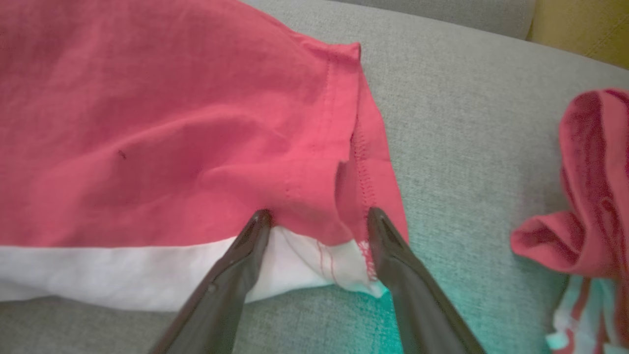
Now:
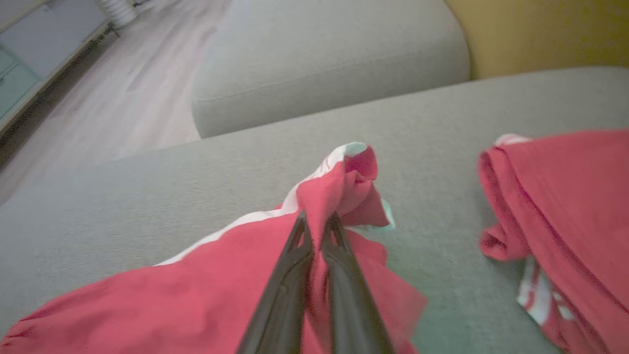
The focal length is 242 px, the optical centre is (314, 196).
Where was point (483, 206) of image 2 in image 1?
[528, 185]
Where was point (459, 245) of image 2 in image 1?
[481, 226]
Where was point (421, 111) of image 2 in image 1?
[476, 40]
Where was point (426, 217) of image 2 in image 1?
[445, 171]
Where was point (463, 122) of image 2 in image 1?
[526, 72]
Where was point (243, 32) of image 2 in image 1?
out of view
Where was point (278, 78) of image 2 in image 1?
out of view
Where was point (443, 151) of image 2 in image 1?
[494, 95]
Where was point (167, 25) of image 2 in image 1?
out of view
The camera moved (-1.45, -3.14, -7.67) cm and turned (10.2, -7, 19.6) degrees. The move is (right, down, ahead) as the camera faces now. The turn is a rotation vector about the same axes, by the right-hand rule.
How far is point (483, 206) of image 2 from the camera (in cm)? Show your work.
Match in image 1: (528, 185)
Lens distortion: too large to triangulate
Depth ≈ 18.1 cm
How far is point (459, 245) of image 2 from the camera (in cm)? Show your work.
Match in image 1: (481, 226)
Lens distortion: small
With the camera's turn undone = (481, 226) rotated by (-10.2, 7, -19.6) degrees = (540, 204)
Disparity in x = 540 - 459 = 81 px
Pixels from centre = 540 - 314 = 226 px
Depth = (focal length · move right - pixels from centre · move ahead) / disparity = (242 · (-1.45) - 226 · (-7.67)) / 81 = (-350.9 - (-1733.42)) / 81 = 1382.52 / 81 = 17.1 cm
